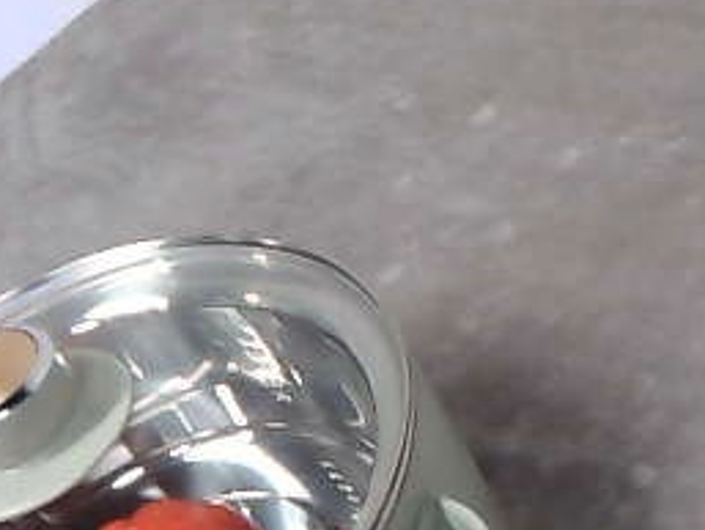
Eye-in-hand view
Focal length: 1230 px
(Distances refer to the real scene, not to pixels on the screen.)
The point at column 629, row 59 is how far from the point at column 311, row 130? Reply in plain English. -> They're about 20.6 centimetres apart.
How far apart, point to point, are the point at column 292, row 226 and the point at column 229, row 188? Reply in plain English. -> Straight line: 7.2 centimetres.
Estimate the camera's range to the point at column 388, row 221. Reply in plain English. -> I'd estimate 70.8 centimetres.
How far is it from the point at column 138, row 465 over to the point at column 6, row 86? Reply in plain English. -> That's roughly 54.1 centimetres.
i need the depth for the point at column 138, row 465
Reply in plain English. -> The depth is 53.4 centimetres.
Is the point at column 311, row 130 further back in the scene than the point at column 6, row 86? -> No.
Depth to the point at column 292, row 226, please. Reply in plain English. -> 73.6 centimetres.
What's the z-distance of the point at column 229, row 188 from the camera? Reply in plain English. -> Looks like 79.1 centimetres.
